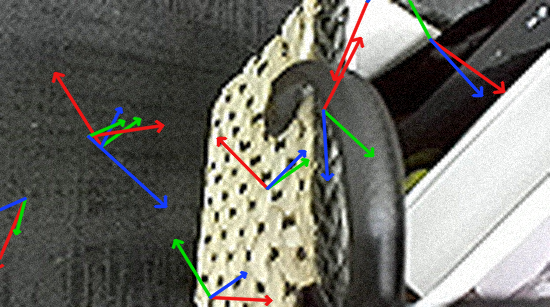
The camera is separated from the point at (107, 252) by 37.7 cm.
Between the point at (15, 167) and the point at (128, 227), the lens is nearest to the point at (15, 167).
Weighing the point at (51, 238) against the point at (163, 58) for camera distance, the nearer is the point at (51, 238).
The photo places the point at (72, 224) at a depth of 35.9 cm.
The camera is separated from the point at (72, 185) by 36.1 cm.
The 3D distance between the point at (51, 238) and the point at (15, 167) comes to 8.5 cm.
